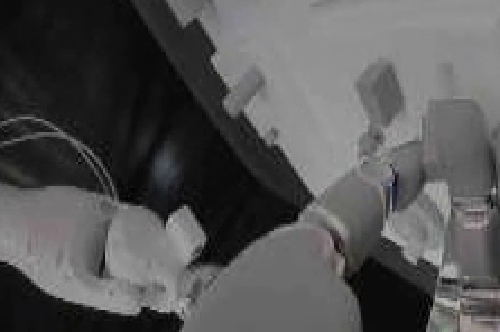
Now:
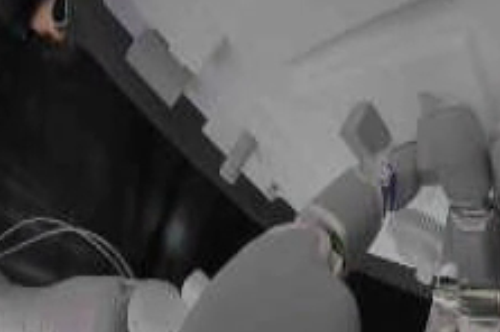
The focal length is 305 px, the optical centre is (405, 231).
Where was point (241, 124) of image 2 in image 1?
[251, 59]
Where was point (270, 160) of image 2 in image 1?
[274, 102]
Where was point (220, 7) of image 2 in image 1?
out of view
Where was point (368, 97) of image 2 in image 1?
[389, 56]
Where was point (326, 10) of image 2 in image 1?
out of view
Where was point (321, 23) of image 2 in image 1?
out of view
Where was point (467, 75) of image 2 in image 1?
[491, 55]
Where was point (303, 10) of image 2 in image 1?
out of view
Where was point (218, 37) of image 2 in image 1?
out of view
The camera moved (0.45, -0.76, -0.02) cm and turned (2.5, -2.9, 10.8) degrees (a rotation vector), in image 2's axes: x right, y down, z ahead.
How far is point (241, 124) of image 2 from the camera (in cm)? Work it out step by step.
In image 1: (251, 59)
Lens distortion: too large to triangulate
Estimated depth: about 22.3 cm
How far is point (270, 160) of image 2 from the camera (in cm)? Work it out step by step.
In image 1: (274, 102)
Lens distortion: too large to triangulate
Estimated depth: about 25.4 cm
